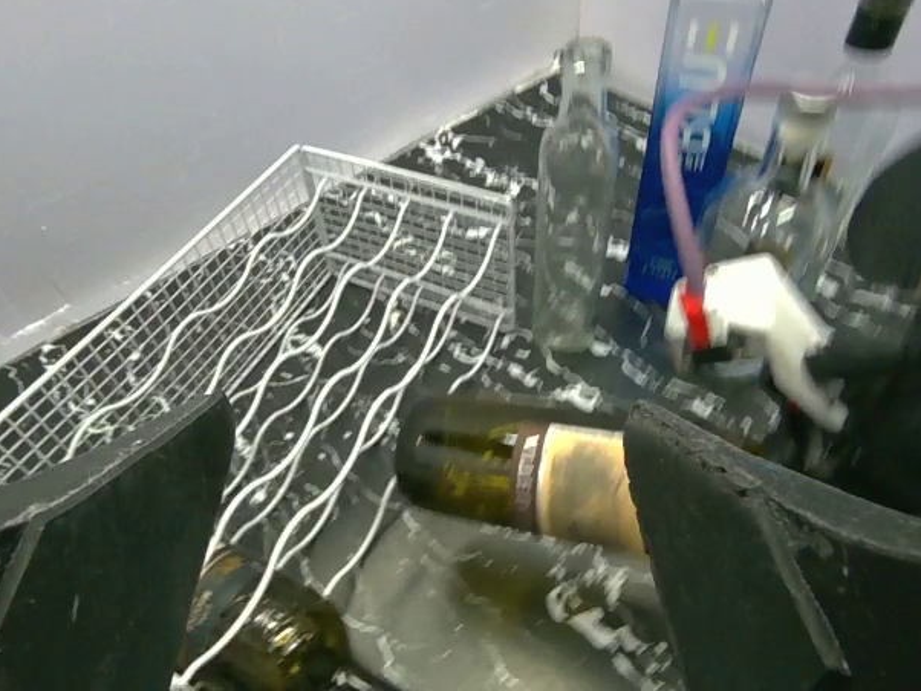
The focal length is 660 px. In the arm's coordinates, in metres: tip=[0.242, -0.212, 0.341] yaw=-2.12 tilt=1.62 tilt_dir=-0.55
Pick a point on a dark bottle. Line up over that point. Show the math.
Dark bottle: at (289, 648)
Going straight down, the gripper lands: below the picture
Offset right in the picture ≈ -0.092 m
Offset up in the picture ≈ 0.029 m
Picture right, in the arm's axes = (cos(yaw), sin(yaw)) = (cos(-2.12), sin(-2.12)) = (-0.522, -0.853)
Picture up, in the arm's axes = (-sin(yaw), cos(yaw)) = (0.853, -0.522)
Move = offset right * picture right + offset up * picture up = -0.092 * (-0.522, -0.853) + 0.029 * (0.853, -0.522) = (0.073, 0.063) m
New position = tip + move = (0.242, -0.212) + (0.073, 0.063) = (0.315, -0.149) m
Length of the move = sqrt(0.073^2 + 0.063^2) = 0.096 m
Lined up already (within 0.02 m)? 0.096 >= 0.02, so no
